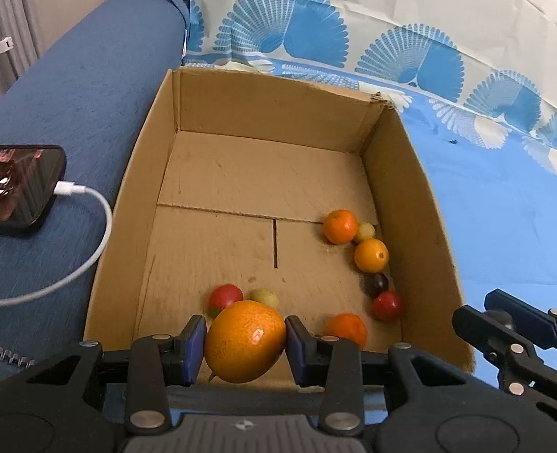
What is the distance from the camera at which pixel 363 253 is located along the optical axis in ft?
1.145

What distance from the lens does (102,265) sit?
202 millimetres

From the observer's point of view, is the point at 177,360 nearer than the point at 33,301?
Yes

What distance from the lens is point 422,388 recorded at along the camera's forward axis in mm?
69

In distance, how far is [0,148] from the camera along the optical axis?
0.632 ft

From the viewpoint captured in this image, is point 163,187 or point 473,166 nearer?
point 163,187

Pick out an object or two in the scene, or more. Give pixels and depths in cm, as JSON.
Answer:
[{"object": "blue armrest", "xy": [77, 105], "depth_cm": 26.8}, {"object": "cardboard box", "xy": [131, 221], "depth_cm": 26.6}]

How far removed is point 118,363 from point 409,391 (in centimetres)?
8.1

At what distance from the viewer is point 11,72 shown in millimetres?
507

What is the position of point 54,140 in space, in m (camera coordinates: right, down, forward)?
(-0.193, -0.079, 0.234)

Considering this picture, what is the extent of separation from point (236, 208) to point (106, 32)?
319 millimetres

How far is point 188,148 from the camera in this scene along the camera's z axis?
0.421 meters

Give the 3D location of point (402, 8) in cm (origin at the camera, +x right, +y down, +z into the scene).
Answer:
(26.6, -45.0, 54.1)

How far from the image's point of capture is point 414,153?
0.349 m

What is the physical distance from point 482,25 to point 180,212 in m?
0.766

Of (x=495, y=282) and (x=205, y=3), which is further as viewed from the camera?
(x=205, y=3)

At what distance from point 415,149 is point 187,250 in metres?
0.278

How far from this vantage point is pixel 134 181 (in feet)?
0.874
